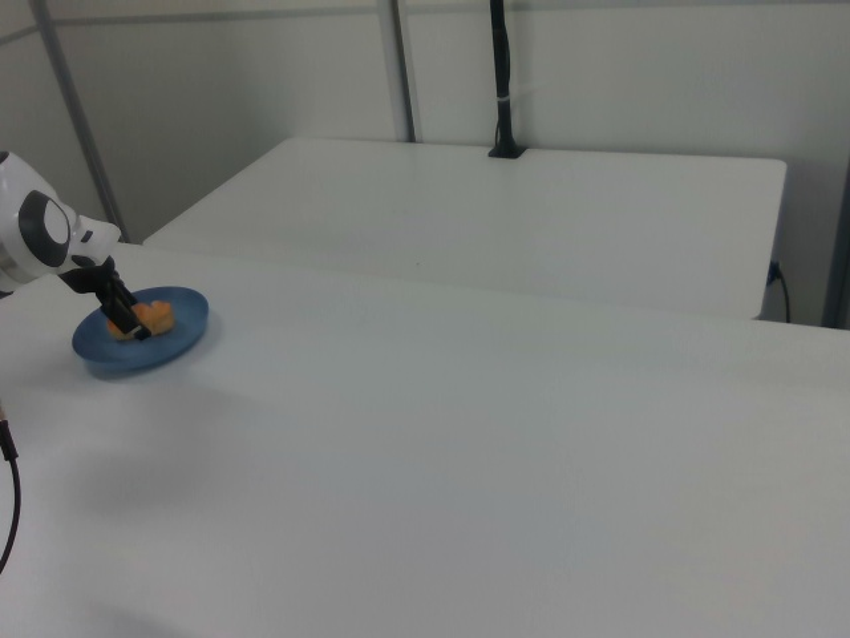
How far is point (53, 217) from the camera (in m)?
1.062
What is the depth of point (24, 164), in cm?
108.4
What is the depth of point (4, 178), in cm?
104.5
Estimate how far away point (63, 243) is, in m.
1.060
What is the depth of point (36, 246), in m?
1.023
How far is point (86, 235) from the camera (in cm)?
114.7
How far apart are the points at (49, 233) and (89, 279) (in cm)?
16.4
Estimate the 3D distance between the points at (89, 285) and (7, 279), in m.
0.168
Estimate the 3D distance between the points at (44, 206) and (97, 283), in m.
0.179
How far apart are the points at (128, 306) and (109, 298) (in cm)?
3.9
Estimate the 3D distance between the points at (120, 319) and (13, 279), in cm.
19.8
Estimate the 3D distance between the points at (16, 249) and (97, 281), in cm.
19.0
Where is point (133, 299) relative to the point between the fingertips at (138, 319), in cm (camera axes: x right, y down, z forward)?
-1.8, -3.3, 2.4
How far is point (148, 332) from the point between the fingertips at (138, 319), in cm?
5.0
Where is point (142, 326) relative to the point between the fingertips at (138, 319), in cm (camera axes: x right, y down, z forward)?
2.3, 1.0, -4.8
